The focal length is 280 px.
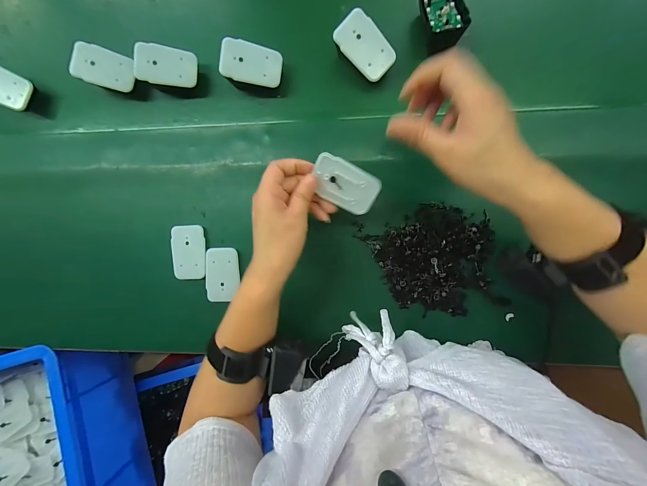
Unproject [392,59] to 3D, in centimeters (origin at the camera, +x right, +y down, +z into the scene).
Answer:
(7.9, -20.8, 32.0)

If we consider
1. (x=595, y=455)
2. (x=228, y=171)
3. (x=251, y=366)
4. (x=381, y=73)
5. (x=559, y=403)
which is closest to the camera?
(x=595, y=455)

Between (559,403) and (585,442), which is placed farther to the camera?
(559,403)

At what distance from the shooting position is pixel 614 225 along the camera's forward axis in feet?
0.701

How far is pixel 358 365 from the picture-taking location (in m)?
0.225

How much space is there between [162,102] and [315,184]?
0.250m

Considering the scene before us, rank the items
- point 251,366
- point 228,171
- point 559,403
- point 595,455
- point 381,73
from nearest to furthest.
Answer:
1. point 595,455
2. point 559,403
3. point 251,366
4. point 381,73
5. point 228,171

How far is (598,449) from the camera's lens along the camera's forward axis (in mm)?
153

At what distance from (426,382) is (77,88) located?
528 mm

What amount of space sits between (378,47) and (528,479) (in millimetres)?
385

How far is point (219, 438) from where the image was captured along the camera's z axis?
0.262 metres

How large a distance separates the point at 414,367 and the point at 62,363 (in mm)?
479

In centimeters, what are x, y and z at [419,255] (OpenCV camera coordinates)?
(11.4, 1.5, 33.4)

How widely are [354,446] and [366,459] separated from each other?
0.046 feet

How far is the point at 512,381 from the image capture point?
201 mm

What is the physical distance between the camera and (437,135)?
0.228m

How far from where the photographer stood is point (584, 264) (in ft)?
0.748

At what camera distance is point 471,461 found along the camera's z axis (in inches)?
6.52

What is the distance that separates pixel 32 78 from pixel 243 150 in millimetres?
297

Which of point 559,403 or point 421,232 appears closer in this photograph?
point 559,403

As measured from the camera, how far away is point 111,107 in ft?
1.217

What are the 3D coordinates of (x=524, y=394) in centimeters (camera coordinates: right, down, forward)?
(13.6, 10.2, 19.1)
